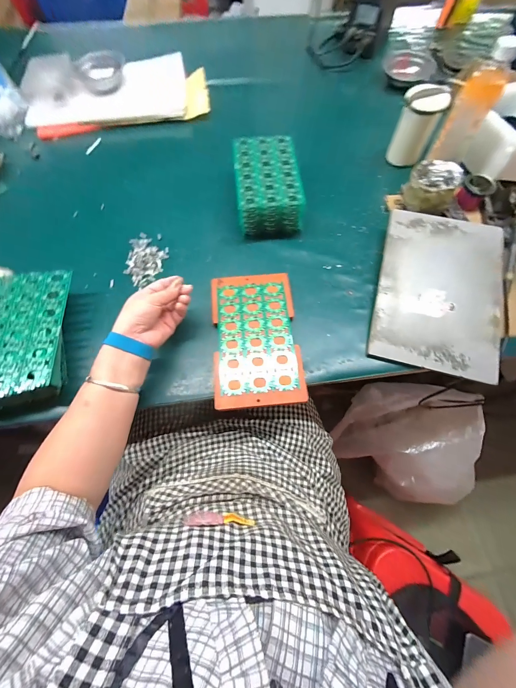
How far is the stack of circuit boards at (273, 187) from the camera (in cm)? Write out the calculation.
Opposite edges: (265, 136), (274, 238)
Actual span ≈ 21.2 cm
Span in the image = √((274 − 265)² + (238 − 136)²) = 102 px
Focal length ≈ 270 px
Depth = focal length × actual span / span in the image = 270 × 21.2 / 102 = 56.1 cm
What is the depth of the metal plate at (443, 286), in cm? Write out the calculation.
Opposite edges: (457, 219), (431, 370)
Actual span ≈ 26.7 cm
Span in the image = √((457 − 431)² + (370 − 219)²) = 153 px
Depth = focal length × actual span / span in the image = 270 × 26.7 / 153 = 47.1 cm
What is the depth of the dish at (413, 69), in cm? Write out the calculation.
Opposite edges: (382, 68), (437, 68)
Actual span ≈ 15.3 cm
Span in the image = 437 − 382 = 55 px
Depth = focal length × actual span / span in the image = 270 × 15.3 / 55 = 75.1 cm
